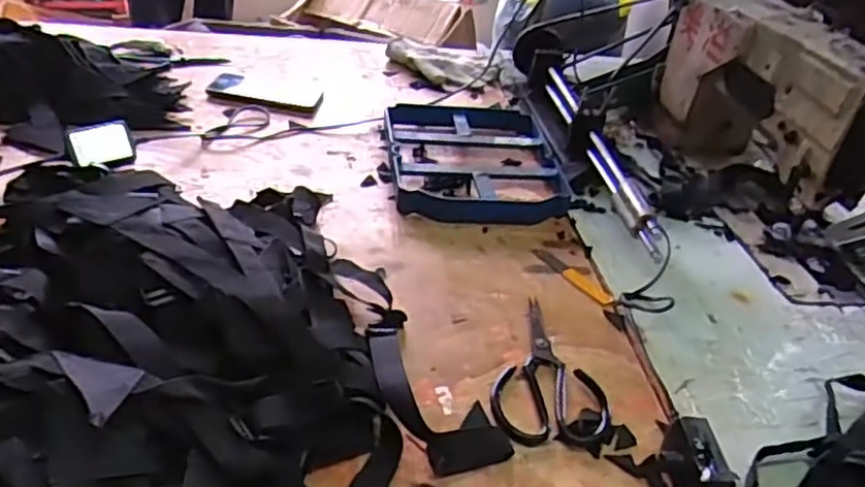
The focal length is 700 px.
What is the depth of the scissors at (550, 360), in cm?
66.2
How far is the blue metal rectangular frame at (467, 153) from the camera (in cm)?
92.6
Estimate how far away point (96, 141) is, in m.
0.820
